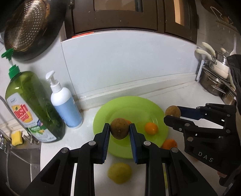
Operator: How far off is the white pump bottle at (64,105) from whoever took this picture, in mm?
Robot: 198
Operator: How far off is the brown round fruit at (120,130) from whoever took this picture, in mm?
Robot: 108
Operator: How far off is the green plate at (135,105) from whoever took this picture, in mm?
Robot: 316
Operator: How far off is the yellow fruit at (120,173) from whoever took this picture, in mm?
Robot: 135
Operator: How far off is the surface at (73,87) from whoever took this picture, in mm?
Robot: 276
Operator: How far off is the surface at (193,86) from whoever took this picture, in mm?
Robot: 424
